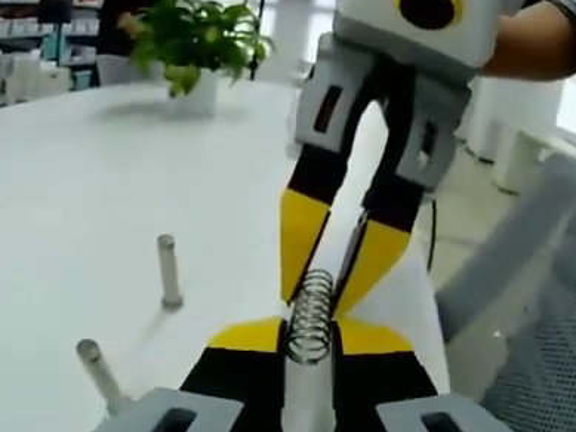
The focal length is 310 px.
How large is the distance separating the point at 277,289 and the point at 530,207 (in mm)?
214

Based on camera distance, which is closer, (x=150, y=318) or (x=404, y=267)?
(x=150, y=318)

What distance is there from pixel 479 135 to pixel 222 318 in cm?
445.9

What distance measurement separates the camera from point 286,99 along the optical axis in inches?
47.64

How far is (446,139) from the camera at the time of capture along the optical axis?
0.434 ft

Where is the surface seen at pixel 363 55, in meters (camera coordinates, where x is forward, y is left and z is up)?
(0.136, -0.036, 0.078)

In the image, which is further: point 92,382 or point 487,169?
point 487,169

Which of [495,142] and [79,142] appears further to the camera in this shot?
[495,142]

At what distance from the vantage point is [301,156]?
5.29 inches

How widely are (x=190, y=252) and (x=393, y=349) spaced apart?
0.224 m

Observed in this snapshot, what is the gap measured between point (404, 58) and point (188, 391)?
0.515ft

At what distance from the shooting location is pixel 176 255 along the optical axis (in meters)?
0.267

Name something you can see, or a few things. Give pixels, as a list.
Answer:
- spring (308, 317)

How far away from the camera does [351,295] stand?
12.9cm

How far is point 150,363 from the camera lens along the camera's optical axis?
166mm

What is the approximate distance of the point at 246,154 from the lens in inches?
21.04

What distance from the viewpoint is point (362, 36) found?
0.127 meters

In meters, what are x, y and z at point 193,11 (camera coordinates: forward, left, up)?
(0.637, 0.251, 0.498)
